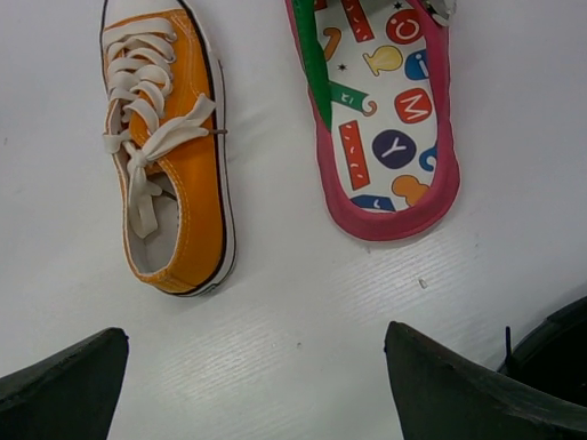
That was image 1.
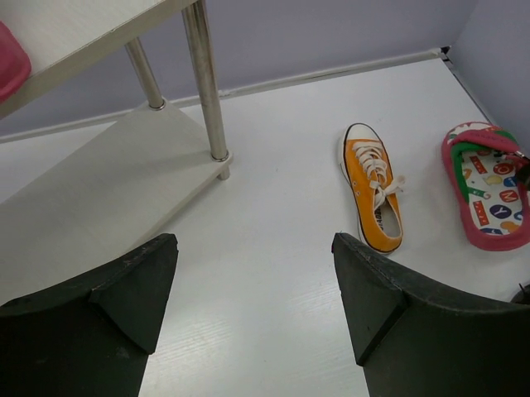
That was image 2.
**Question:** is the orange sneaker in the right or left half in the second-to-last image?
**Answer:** left

